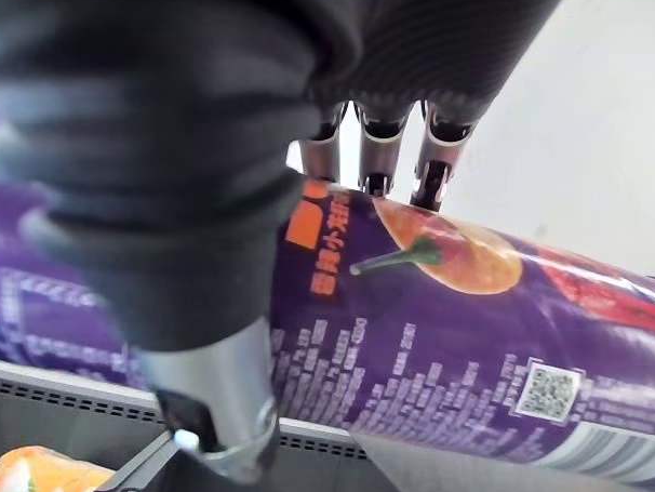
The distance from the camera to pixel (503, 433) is 9.1 cm.
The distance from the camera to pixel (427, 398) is 8.8 cm.
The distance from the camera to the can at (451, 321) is 8.8 cm.
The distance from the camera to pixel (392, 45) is 6.5 cm.
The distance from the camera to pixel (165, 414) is 6.8 cm.
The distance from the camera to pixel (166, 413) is 6.8 cm.
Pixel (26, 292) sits 7.6 cm from the camera.
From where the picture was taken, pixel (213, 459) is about 7.2 cm away.
